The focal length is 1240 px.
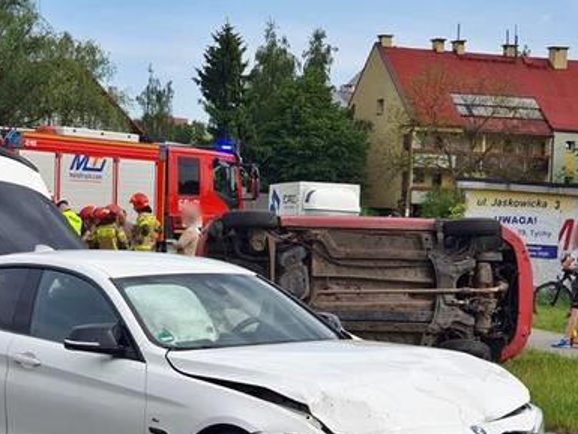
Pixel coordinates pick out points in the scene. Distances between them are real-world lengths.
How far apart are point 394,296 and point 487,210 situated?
11.1m

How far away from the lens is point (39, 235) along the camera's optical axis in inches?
470

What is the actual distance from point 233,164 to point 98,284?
62.7ft

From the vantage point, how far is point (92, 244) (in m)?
15.7

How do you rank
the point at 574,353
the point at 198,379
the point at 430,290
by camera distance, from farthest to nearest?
the point at 574,353
the point at 430,290
the point at 198,379

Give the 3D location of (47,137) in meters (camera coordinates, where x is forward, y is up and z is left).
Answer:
(22.37, 1.45, 4.39)

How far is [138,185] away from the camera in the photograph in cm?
2393

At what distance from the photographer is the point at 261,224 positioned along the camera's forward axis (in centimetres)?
1162

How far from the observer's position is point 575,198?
2239 centimetres

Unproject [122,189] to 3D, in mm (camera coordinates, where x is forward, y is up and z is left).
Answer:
(23508, 516, 3173)

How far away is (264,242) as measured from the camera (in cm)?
1182

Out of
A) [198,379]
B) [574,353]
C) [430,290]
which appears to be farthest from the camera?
[574,353]

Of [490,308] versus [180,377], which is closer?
[180,377]

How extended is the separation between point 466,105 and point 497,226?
68.8m

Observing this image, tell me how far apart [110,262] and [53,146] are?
626 inches

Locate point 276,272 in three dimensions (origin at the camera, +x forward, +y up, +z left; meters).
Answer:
(11.74, -0.53, 0.11)

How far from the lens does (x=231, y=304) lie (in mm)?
6837

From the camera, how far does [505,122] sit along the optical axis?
8029 centimetres

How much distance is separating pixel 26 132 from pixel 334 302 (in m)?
11.7

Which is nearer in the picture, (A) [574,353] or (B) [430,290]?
(B) [430,290]

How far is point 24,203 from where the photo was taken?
12.2 metres

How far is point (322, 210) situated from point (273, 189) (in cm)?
760

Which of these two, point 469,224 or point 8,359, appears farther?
point 469,224
